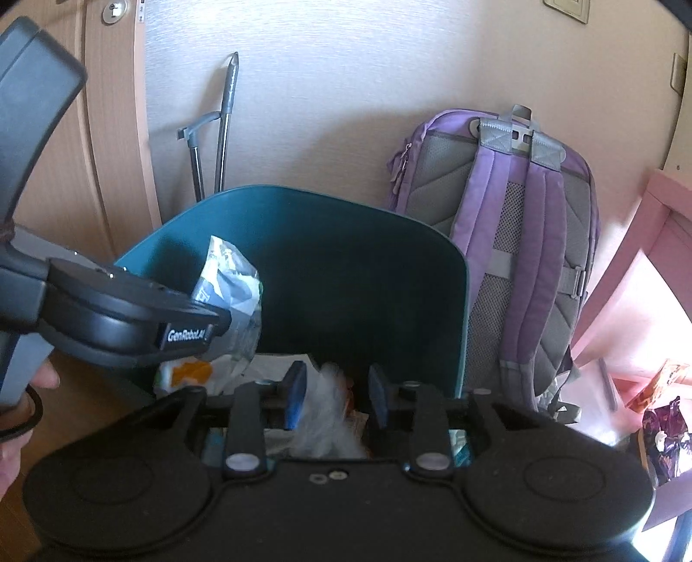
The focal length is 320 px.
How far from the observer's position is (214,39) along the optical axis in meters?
0.402

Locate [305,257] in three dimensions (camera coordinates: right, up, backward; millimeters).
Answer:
(-33, 36, -319)

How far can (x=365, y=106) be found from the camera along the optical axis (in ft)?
1.477

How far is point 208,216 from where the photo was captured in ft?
0.841

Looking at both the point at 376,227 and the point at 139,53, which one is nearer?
the point at 376,227

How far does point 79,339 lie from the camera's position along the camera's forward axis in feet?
0.211

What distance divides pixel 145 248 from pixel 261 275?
148 millimetres

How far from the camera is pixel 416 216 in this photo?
420 mm

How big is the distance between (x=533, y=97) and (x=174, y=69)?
2.082 ft

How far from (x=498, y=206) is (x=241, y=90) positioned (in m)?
0.458

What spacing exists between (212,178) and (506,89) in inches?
20.81

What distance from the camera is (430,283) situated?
25.6 centimetres

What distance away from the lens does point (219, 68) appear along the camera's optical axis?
440 mm

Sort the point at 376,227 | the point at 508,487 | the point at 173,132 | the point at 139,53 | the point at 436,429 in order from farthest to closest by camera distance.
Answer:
the point at 173,132, the point at 139,53, the point at 376,227, the point at 436,429, the point at 508,487

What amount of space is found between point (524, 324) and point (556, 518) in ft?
1.315

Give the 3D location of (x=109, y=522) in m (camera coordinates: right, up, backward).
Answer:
(-0.037, -0.037, -0.032)

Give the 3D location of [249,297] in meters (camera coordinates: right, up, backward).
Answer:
(-0.061, -0.003, -0.215)

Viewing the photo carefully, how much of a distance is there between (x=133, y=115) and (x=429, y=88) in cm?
49.6

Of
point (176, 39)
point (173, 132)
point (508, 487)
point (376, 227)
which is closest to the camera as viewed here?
point (508, 487)

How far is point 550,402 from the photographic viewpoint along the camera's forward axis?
40.9cm

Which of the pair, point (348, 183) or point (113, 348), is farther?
point (348, 183)

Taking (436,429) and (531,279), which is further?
(531,279)

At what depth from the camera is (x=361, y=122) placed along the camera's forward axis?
0.469 meters
